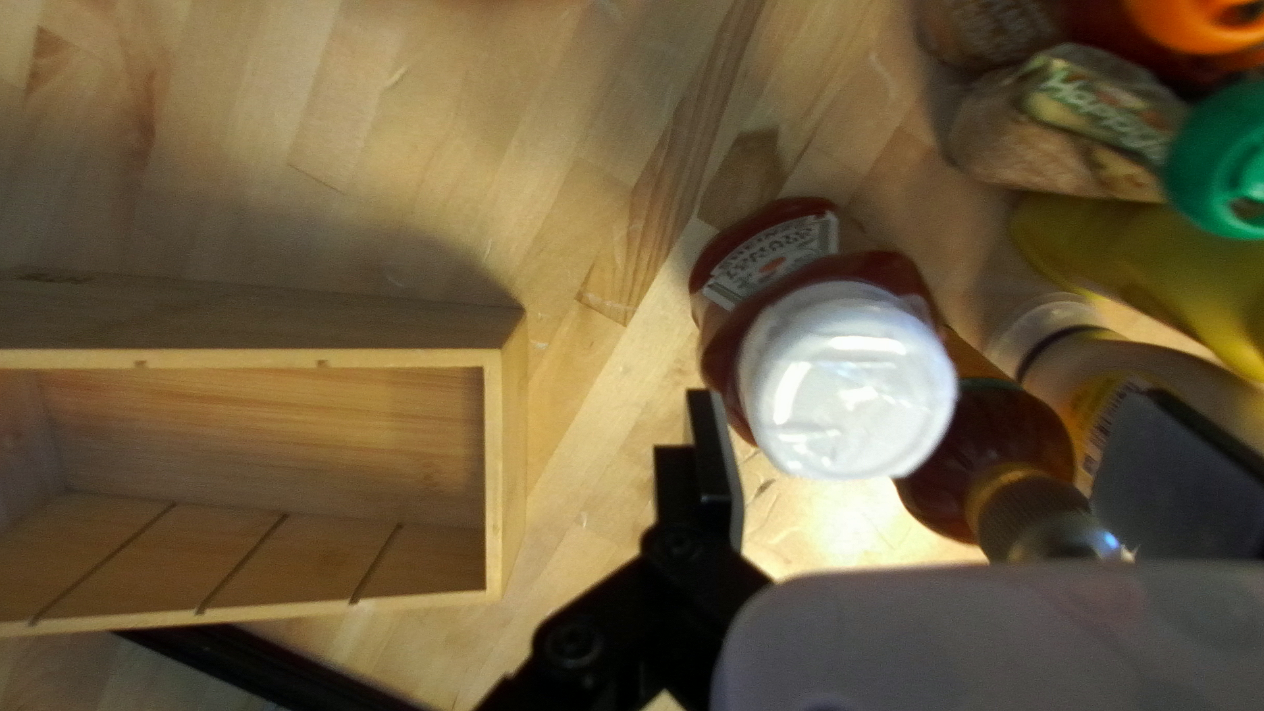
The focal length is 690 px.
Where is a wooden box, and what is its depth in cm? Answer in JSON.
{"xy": [265, 450], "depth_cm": 35.3}
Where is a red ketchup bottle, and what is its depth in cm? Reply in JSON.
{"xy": [827, 366], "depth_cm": 17.2}
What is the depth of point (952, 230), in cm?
30.4
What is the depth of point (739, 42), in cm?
28.2
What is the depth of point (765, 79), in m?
0.29
